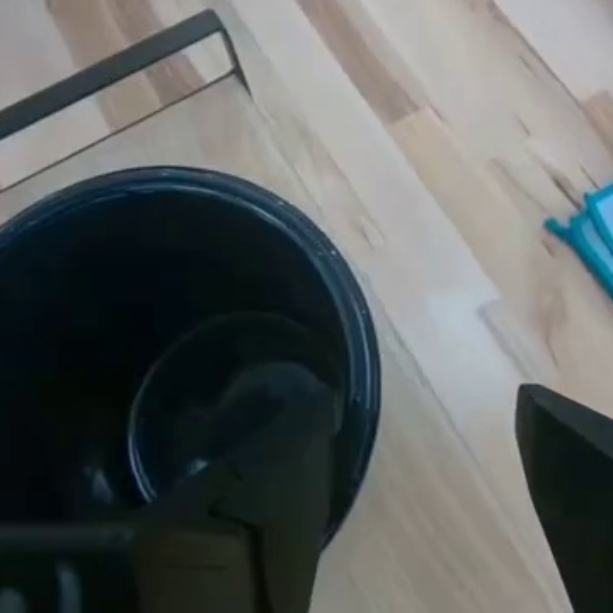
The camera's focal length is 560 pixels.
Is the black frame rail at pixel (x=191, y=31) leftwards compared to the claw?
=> yes
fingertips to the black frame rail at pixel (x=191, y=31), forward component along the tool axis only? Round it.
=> Close to 5 in.
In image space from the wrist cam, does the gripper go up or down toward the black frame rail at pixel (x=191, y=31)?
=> Move up in the image.
